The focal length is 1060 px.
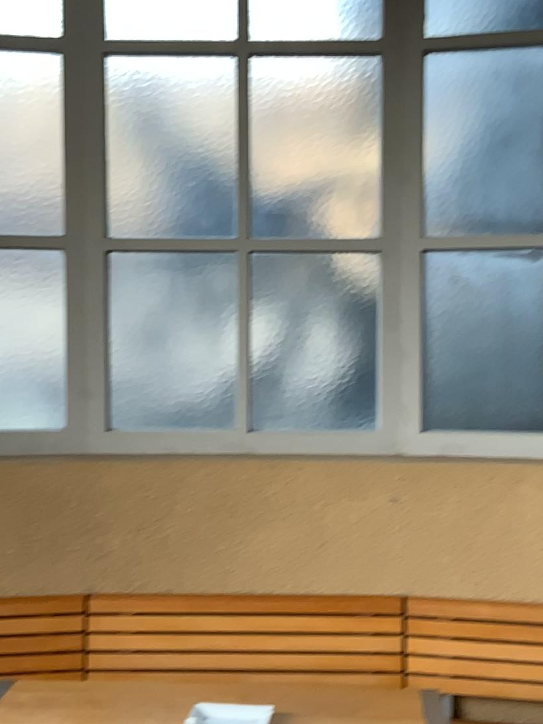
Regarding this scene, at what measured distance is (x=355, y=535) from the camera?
3616 millimetres

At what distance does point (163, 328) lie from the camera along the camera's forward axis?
3.81 m

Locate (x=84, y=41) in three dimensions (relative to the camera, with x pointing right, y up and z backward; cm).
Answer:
(-66, 113, -374)

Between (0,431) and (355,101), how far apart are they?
5.65 ft

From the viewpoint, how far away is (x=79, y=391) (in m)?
3.78

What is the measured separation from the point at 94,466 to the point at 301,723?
1.42 meters

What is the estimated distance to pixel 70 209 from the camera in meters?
3.77

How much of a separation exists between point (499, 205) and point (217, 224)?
1.00 metres

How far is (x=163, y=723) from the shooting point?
2.57 metres

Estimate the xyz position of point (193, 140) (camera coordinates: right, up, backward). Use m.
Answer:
(-0.28, 0.79, -3.79)

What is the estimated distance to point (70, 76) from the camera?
3.75 meters

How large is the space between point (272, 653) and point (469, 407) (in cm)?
109

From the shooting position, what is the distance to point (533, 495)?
3.55 metres

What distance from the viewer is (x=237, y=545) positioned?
365cm

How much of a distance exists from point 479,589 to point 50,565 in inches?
57.6

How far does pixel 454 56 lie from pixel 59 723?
255cm

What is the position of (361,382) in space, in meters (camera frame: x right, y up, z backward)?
(0.32, -0.07, -3.79)

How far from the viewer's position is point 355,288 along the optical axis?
3779 mm
